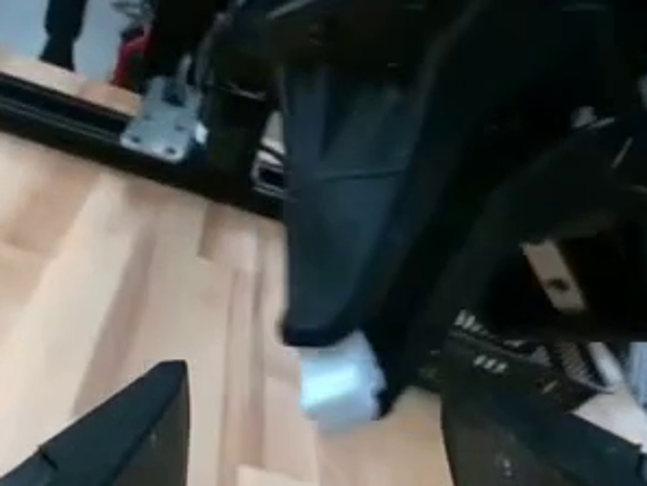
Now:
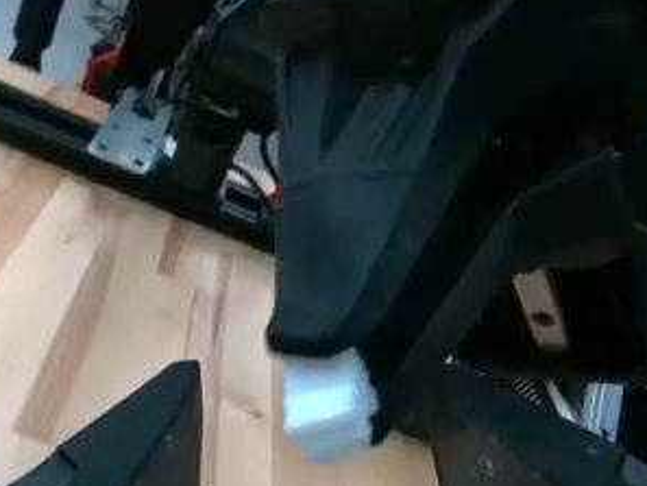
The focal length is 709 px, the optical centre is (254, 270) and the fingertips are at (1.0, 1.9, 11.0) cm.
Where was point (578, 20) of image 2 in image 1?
[547, 11]
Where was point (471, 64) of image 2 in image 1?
[449, 65]
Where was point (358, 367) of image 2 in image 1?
[364, 350]
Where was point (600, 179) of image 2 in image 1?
[587, 153]
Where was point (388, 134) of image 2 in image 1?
[380, 133]
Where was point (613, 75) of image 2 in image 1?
[587, 59]
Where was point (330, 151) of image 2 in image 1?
[329, 152]
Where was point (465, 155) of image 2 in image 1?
[451, 148]
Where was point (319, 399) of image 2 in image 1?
[328, 381]
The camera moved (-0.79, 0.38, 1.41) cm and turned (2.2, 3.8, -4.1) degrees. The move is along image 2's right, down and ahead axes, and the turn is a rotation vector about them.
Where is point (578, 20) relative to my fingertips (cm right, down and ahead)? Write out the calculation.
Match in image 1: (547, 11)
Lens distortion: small
Without the rotation = (547, 11) rotated by (-2.2, -3.8, 4.1) degrees = (506, 67)
Parallax in x = 506 - 578 = -72 px
Pixels from centre = 506 - 254 = 252 px
Depth = (focal length * move right - pixels from centre * move ahead) / parallax = (709 * (-0.79) - 252 * 1.41) / (-72) = (-560.11 - 355.32) / (-72) = -915.43 / (-72) = 12.7 cm
Right of the camera = (x - centre x) * depth / focal length = (578 - 254) * 12.7 / 709 = 5.8 cm
Down from the camera = (y - centre y) * depth / focal length = (20 - 270) * 12.7 / 709 = -4.5 cm
Offset = (right, down, depth) - fingertips = (5.8, -4.5, 12.7) - (1.0, 1.9, 11.0) = (4.8, -6.4, 1.7) cm
Between the fingers? no
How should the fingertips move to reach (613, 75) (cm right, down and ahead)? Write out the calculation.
Match in image 1: (587, 59)
Lens distortion: small
Without the rotation = (587, 59) rotated by (-2.2, -3.8, 4.1) degrees = (541, 116)
Parallax in x = 541 - 613 = -72 px
Pixels from centre = 541 - 254 = 287 px
Depth = (focal length * move right - pixels from centre * move ahead) / parallax = (709 * (-0.79) - 287 * 1.41) / (-72) = (-560.11 - 404.67) / (-72) = -964.78 / (-72) = 13.4 cm
Right of the camera = (x - centre x) * depth / focal length = (613 - 254) * 13.4 / 709 = 6.8 cm
Down from the camera = (y - centre y) * depth / focal length = (75 - 270) * 13.4 / 709 = -3.7 cm
Offset = (right, down, depth) - fingertips = (6.8, -3.7, 13.4) - (1.0, 1.9, 11.0) = (5.8, -5.6, 2.4) cm
Between the fingers? no
